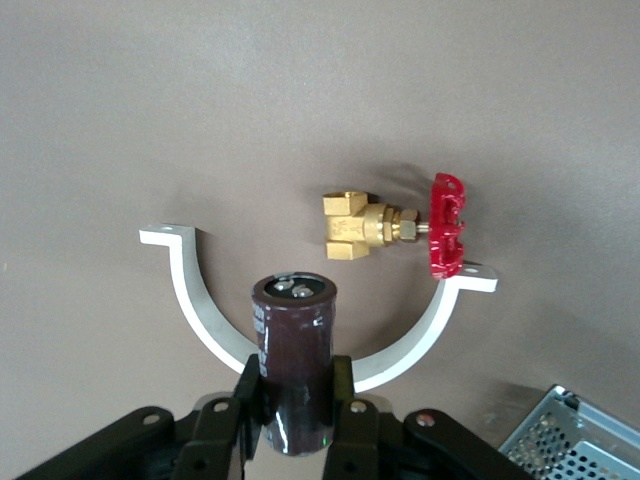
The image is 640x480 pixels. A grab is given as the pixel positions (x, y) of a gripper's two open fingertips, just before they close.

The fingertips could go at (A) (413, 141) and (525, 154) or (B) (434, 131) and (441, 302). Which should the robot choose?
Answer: B

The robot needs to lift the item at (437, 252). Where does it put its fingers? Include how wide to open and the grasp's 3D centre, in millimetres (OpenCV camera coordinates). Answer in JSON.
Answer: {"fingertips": [[402, 221], [479, 222]], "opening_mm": 38, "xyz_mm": [60, -11, 199]}

